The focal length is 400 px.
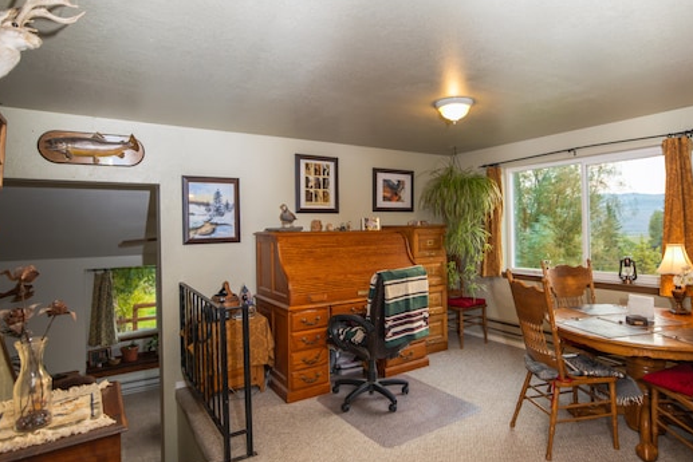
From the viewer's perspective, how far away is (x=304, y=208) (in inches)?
171

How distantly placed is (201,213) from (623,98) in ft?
12.0

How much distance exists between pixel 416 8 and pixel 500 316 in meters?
3.95

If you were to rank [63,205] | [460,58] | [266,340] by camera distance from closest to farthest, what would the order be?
1. [460,58]
2. [266,340]
3. [63,205]

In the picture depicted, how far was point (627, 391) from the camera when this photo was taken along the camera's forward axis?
7.47ft

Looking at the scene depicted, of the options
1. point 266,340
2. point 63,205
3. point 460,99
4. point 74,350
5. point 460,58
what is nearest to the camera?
point 460,58

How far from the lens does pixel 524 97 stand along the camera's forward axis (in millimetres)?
2896

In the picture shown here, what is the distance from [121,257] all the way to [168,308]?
271 centimetres

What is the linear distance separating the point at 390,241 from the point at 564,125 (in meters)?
2.04

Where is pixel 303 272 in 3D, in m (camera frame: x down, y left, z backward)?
(0.36, 0.36, -3.55)

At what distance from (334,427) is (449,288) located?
2560 millimetres

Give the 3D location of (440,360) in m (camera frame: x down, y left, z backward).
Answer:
(1.33, -0.97, -4.09)

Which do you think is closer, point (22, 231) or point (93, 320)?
point (22, 231)

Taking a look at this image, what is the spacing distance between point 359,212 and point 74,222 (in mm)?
3239

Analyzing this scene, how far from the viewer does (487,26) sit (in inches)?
72.6

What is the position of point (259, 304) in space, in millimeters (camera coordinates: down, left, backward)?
(705, 821, -3941)

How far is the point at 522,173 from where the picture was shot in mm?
4654

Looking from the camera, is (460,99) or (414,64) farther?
(460,99)

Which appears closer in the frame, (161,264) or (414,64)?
(414,64)

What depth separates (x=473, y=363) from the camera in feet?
13.0

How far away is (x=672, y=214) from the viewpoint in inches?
125

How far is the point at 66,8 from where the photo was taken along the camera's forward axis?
1.80 meters

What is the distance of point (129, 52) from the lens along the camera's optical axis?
219 centimetres
